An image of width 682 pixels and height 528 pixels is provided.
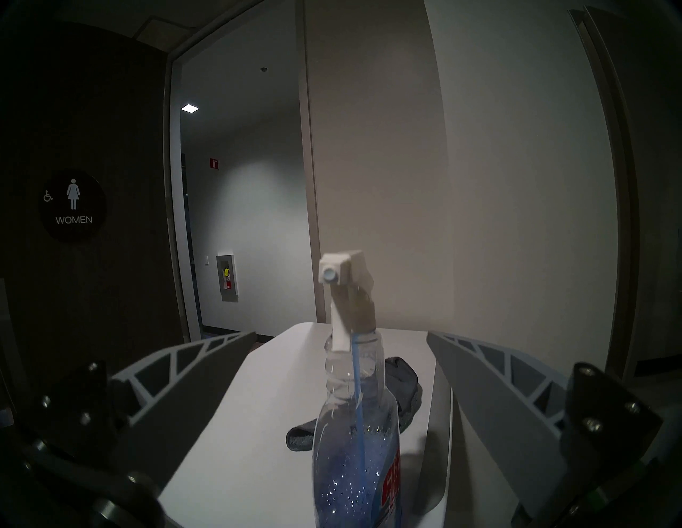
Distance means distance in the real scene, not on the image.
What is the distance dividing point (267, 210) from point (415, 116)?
243.7 centimetres

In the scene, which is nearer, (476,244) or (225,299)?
(476,244)

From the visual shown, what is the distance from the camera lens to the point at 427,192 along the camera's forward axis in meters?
0.722

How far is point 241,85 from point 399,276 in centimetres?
237.8

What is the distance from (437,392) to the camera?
42.2 centimetres

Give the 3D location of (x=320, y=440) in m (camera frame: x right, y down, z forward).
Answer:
(-0.014, 0.122, 0.169)

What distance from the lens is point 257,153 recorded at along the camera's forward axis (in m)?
2.827

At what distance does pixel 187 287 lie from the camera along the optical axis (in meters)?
1.407

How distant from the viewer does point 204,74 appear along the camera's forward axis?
74.81 inches

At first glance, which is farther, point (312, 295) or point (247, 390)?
point (312, 295)

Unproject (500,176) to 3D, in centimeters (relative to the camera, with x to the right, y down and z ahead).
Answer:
(27.1, -15.1, 41.1)

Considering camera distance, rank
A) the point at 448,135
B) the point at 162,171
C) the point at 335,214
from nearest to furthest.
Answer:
the point at 448,135 < the point at 335,214 < the point at 162,171

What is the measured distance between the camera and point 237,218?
10.283ft

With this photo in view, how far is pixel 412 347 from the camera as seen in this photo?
62.1 centimetres

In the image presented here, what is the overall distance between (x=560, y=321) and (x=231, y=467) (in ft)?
1.813

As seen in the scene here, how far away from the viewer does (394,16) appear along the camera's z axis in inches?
26.23

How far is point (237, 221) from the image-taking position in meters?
3.152

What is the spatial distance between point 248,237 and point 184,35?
223.5 cm

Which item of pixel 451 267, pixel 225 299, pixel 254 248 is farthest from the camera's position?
pixel 225 299

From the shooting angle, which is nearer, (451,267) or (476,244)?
(476,244)

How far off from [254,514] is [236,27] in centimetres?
172.3

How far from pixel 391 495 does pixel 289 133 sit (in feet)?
9.581

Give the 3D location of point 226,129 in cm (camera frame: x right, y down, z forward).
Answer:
(-136.2, -163.6, 291.8)
